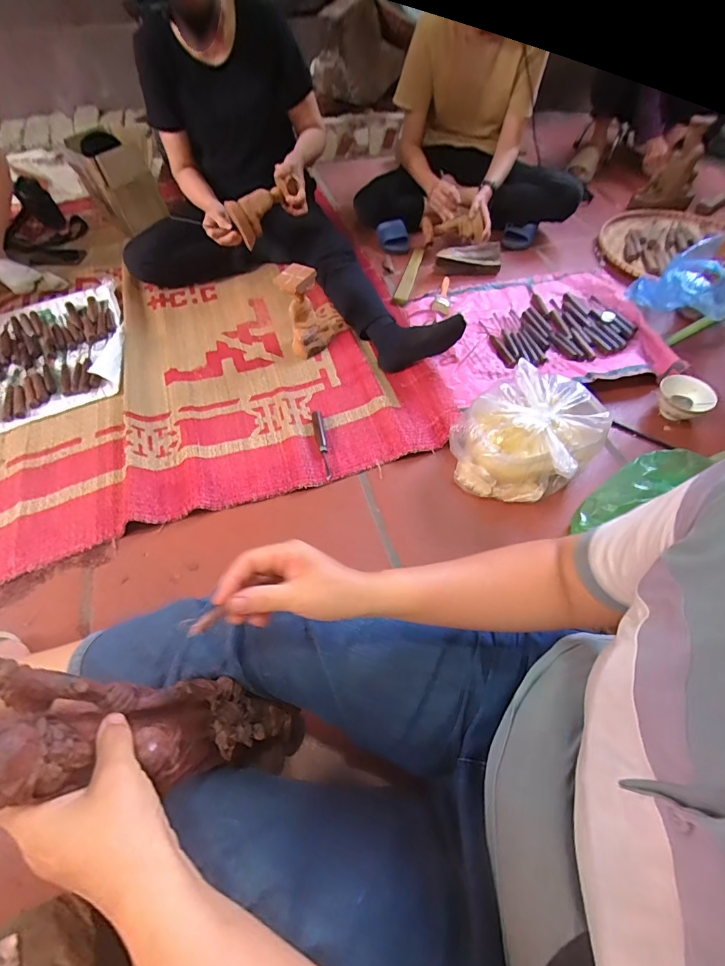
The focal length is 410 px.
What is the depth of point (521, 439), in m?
0.718
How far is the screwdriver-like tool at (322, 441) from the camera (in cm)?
85.0
